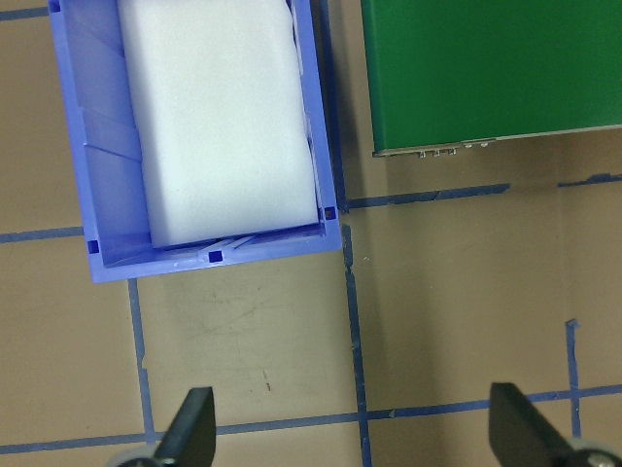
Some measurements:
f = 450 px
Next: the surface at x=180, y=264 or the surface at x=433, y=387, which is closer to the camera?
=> the surface at x=180, y=264
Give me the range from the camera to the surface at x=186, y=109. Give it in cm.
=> roughly 45.6 cm
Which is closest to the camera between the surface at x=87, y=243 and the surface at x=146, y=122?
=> the surface at x=87, y=243
